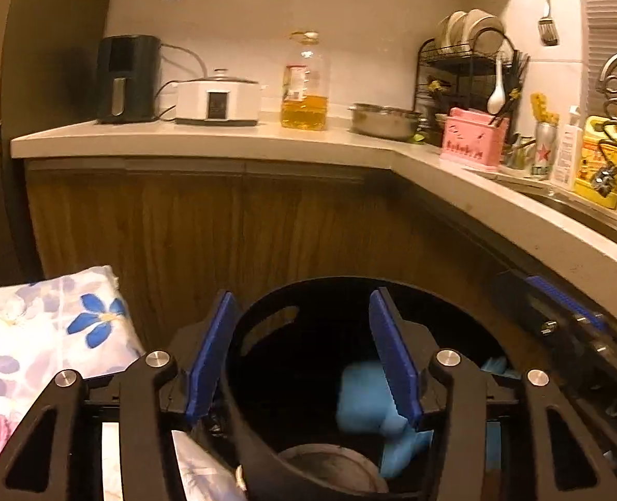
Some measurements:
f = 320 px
What's the range from the camera to the stone counter located at 509,201? Reply in plain English.
Answer: 13.8 in, roughly.
Range to the round black trash bin located at 251,398? Reply in plain English.
Answer: That's 10.8 in.
How far does the floral cloth located at 44,321 lie from the point of view of this shot? Reply in plain English.
Answer: About 10.6 in from the camera.
What's the front-to-back distance from the spot at 183,236 to the spot at 198,11, relative to the camera? Reply in plain English.
Answer: 7.1 in.
How far is the spot at 322,213 from me, looking through this camera? Reply in plain English.
Answer: It's about 29.8 in away.
I'm trying to figure out if the spot at 126,210 or the spot at 424,414 is closer to the camera. Which? Reply in plain English.
Answer: the spot at 424,414
Depth-wise, which is further back, the spot at 501,401 or the spot at 341,151? Reply in plain English.
Answer: I'd go with the spot at 341,151.
Straight-line distance, the round black trash bin located at 251,398 to the floral cloth located at 44,321? Reply in plain English.
Answer: 10.0 in
